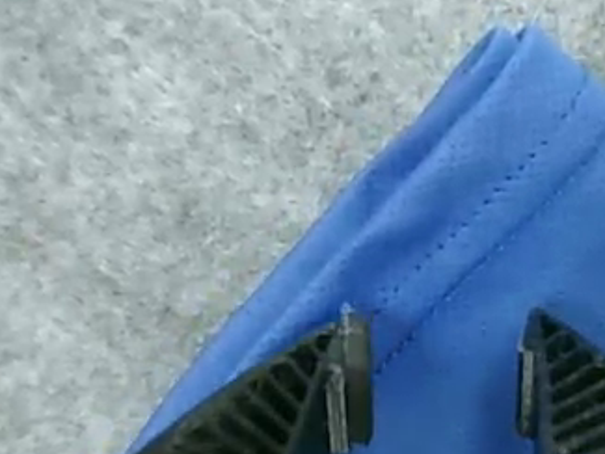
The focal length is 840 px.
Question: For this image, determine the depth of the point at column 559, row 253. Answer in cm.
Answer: 12.8 centimeters

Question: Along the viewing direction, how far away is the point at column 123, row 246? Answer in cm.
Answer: 13.5 centimeters

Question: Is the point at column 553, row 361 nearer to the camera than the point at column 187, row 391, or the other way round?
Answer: the point at column 553, row 361

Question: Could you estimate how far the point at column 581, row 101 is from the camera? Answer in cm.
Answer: 12.4 centimeters

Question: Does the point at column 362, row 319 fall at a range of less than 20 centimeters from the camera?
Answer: yep

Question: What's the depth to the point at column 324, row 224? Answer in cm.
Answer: 13.4 centimeters

